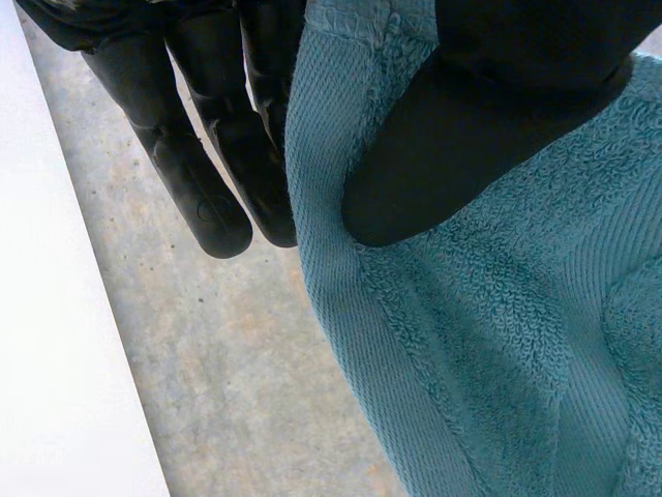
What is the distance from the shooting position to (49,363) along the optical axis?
0.479 metres

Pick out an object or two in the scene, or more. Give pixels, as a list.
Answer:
- towel [497,353]

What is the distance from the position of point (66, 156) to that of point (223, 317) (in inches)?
14.35

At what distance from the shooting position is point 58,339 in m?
0.499

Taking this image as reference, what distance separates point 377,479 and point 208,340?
0.295m

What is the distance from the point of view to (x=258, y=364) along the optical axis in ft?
1.850

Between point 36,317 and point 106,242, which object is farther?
point 106,242

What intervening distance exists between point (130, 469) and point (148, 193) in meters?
0.380

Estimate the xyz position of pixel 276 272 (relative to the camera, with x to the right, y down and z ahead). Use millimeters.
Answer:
(-80, 30, 589)

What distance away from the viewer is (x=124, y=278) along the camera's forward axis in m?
0.596

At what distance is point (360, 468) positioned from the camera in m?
0.532

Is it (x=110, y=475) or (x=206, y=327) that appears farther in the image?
(x=206, y=327)

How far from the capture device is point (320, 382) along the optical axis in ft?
1.824

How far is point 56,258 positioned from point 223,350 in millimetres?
260

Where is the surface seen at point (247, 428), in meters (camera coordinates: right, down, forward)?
(-0.114, 0.238, 0.547)

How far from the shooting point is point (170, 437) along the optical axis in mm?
547

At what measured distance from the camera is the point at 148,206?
61.7cm

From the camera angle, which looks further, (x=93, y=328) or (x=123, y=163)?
(x=123, y=163)
